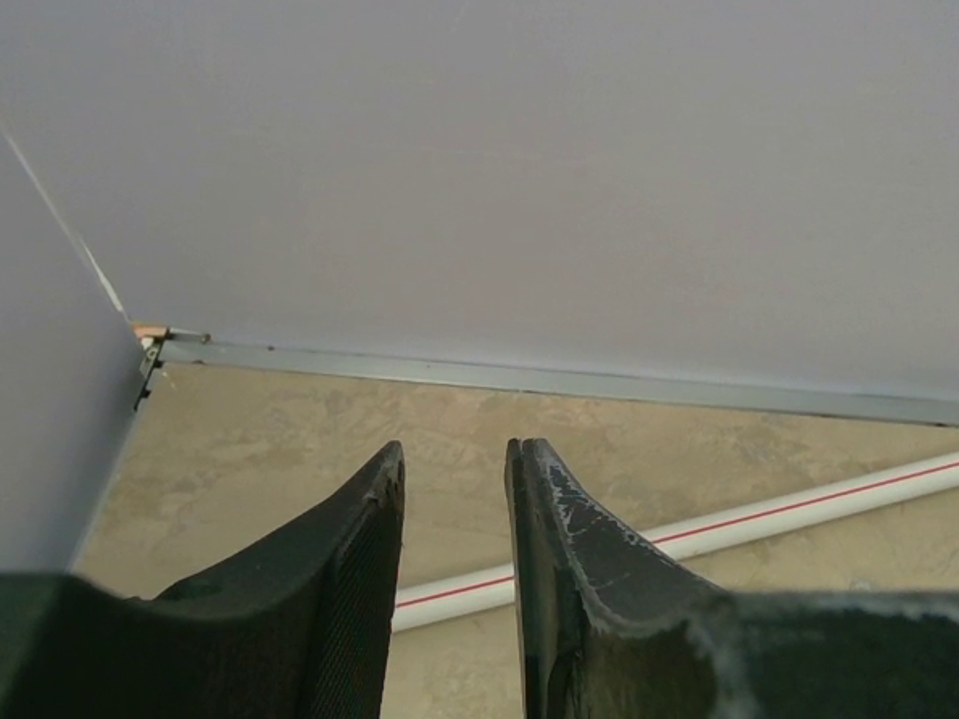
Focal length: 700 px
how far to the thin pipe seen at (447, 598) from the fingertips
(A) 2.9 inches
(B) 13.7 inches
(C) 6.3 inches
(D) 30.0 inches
B
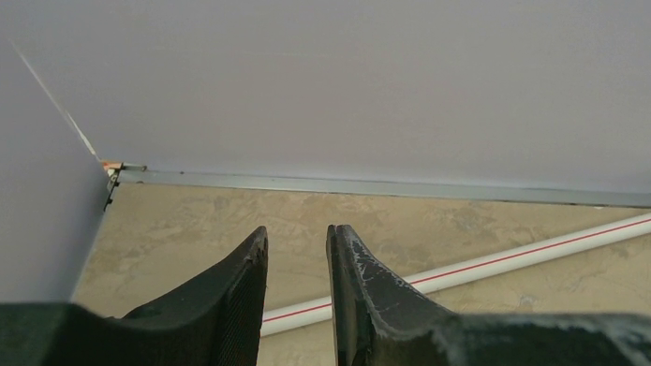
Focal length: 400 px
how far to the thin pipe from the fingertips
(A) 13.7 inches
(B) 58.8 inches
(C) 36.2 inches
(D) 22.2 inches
A
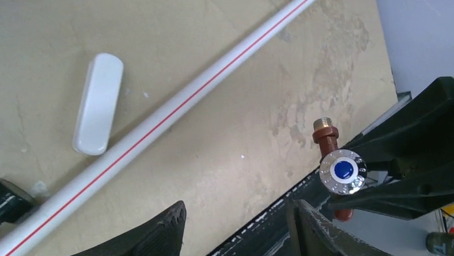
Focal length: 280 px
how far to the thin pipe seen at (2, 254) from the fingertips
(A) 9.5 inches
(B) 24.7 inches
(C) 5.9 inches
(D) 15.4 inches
A
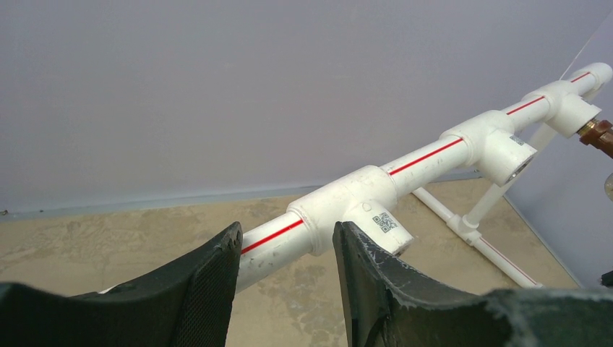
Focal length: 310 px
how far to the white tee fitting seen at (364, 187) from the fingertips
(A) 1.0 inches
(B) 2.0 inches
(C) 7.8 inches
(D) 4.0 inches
B
